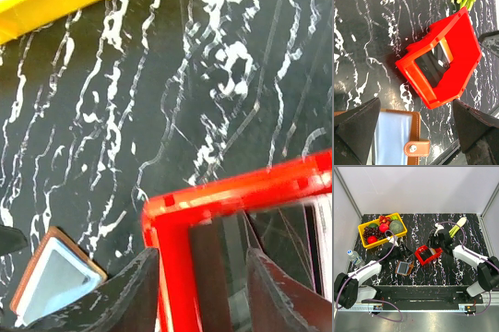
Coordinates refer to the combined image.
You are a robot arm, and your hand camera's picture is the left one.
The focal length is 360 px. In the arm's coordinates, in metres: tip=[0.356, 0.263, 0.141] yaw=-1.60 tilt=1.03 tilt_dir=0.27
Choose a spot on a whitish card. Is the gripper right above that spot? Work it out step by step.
Whitish card: at (328, 248)
Where the gripper would land: (283, 251)
Gap right in the picture ≈ 0.035 m
Gap up in the picture ≈ 0.002 m
Picture right, in the arm's axes = (cos(yaw), sin(yaw)) = (cos(-1.60), sin(-1.60)) = (-0.029, -1.000)
Picture up, in the arm's axes = (-sin(yaw), cos(yaw)) = (1.000, -0.029)
Move = gap right · picture right + gap up · picture up = 0.035 · (-0.029, -1.000) + 0.002 · (1.000, -0.029) = (0.001, -0.035) m
Goal = tip + move = (0.356, 0.263) + (0.001, -0.035) = (0.357, 0.228) m
Length of the move = √(0.001² + (-0.035)²) = 0.035 m
Lined up (within 0.02 m)? 0.035 ≥ 0.02, so no
